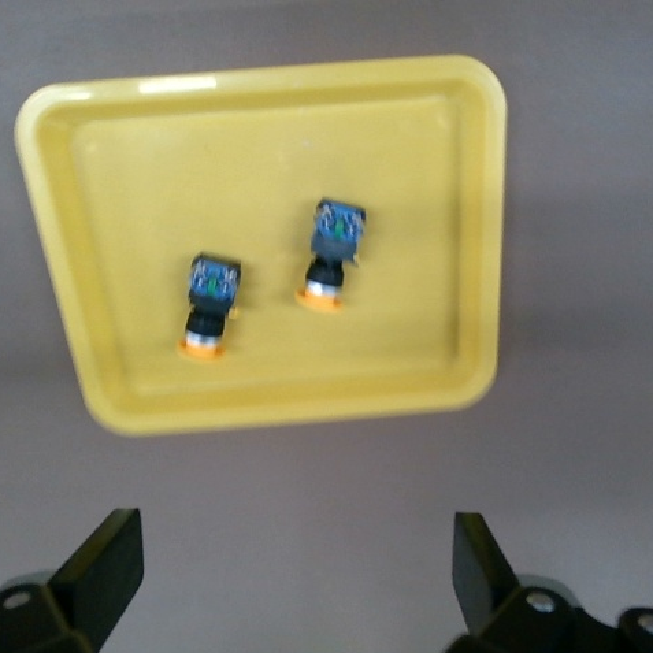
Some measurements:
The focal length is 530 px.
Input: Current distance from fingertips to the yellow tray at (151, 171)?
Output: 0.319 m
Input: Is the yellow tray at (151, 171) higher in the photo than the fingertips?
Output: yes
